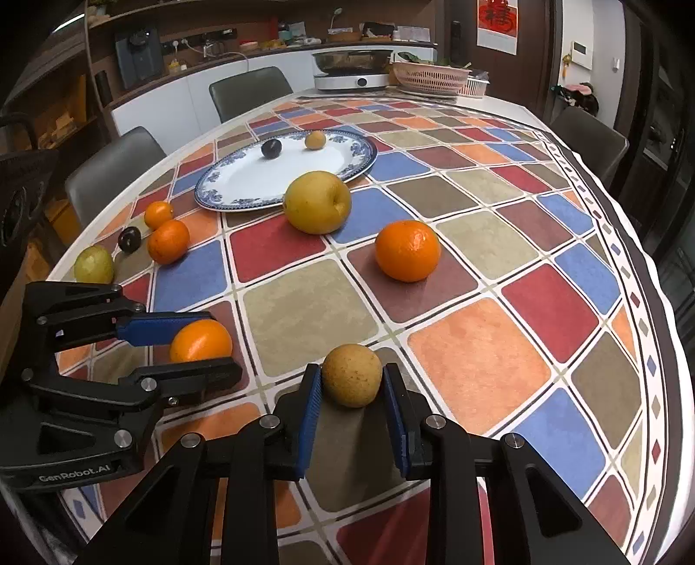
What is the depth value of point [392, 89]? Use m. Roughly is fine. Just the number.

0.67

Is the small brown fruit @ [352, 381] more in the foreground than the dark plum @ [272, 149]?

Yep.

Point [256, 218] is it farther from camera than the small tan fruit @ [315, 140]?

Nope.

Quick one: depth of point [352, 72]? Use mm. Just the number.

592

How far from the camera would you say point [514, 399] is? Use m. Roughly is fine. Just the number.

0.12

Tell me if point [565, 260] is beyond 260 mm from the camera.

Nope.

